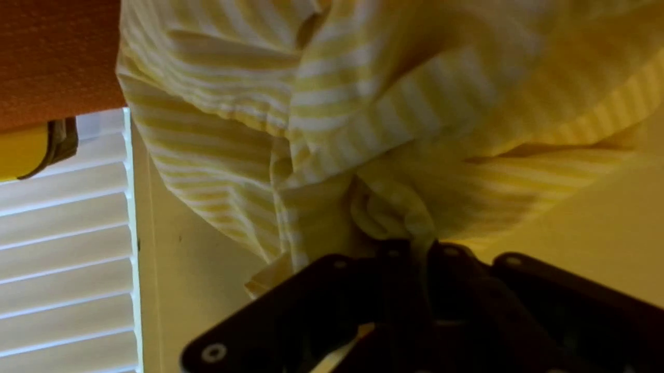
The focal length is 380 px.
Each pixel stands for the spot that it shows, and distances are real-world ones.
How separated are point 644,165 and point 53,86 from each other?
1.030 feet

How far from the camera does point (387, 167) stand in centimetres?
12.6

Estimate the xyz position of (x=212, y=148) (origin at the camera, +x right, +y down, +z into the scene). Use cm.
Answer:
(-4.5, -1.5, 14.1)

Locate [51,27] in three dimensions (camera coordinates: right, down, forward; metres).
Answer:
(-0.107, -0.061, 0.144)

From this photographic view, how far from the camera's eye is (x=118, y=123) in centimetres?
25.4

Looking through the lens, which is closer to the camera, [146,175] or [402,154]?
[402,154]

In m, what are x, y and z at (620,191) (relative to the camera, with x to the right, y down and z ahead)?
(0.167, 0.002, 0.223)

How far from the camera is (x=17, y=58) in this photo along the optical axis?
0.152 metres

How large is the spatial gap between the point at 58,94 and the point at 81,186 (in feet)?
0.303

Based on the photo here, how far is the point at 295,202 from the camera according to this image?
12.8 cm

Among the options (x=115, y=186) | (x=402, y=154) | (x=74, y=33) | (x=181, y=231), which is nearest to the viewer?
(x=402, y=154)

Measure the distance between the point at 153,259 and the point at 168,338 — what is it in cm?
4.4

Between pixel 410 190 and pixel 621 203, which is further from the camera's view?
pixel 621 203

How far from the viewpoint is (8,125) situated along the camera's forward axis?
19.1 cm

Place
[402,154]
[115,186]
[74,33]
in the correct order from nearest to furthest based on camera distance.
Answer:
[402,154]
[74,33]
[115,186]

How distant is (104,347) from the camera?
0.219 m

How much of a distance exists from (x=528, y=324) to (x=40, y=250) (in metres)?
0.272

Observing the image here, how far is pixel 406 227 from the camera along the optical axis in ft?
0.434

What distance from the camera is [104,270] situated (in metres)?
0.231

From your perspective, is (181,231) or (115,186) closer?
(181,231)

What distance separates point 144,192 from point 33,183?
81mm

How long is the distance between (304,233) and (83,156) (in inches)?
7.71

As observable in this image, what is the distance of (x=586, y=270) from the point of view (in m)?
0.214
